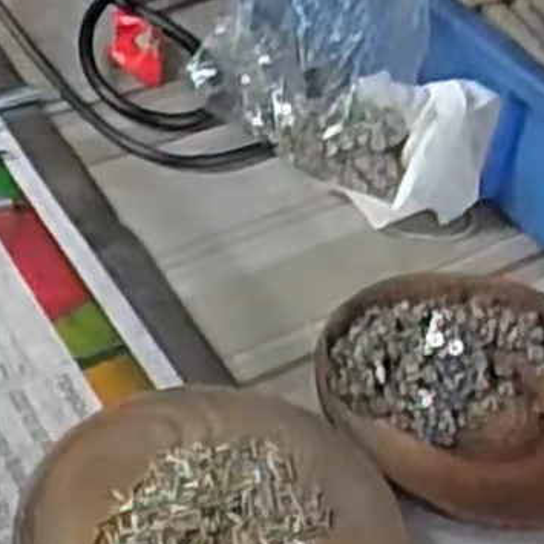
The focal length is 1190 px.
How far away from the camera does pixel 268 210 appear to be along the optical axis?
0.508 metres

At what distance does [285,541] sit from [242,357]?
9.2 cm

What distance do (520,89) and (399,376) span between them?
129mm

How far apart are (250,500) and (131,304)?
4.14 inches

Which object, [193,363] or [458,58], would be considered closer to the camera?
[193,363]

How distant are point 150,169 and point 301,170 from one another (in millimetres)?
66

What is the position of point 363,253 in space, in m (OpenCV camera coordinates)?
(0.038, -0.008, 0.496)

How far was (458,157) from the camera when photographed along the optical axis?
1.624ft

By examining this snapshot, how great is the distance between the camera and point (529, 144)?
0.491 meters

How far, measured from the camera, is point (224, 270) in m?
0.472

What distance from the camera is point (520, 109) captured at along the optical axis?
486mm

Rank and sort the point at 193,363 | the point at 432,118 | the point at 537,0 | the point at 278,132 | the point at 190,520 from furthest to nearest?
the point at 537,0 → the point at 278,132 → the point at 432,118 → the point at 193,363 → the point at 190,520

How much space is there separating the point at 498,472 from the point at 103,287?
161 millimetres

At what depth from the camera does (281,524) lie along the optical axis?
0.370 metres

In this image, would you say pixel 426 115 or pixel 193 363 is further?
pixel 426 115

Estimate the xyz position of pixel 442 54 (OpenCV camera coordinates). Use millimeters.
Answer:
(71, -91, 508)

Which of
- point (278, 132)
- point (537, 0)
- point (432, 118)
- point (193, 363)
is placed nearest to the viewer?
point (193, 363)

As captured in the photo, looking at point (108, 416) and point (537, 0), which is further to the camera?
point (537, 0)

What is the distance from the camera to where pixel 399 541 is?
36.6 centimetres

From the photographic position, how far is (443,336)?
44.3 cm

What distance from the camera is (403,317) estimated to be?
0.444 metres

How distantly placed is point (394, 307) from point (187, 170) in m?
0.128

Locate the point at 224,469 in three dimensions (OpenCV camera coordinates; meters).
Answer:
(-0.015, 0.064, 0.381)
